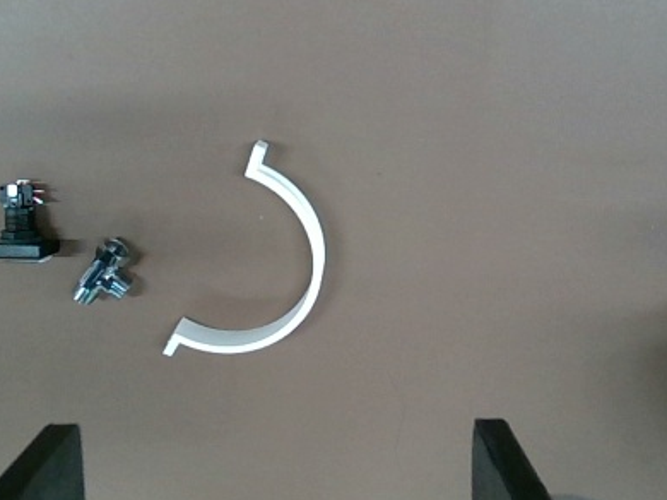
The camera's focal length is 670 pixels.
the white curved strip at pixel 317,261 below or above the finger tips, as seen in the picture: above
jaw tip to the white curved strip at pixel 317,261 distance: 365 millimetres
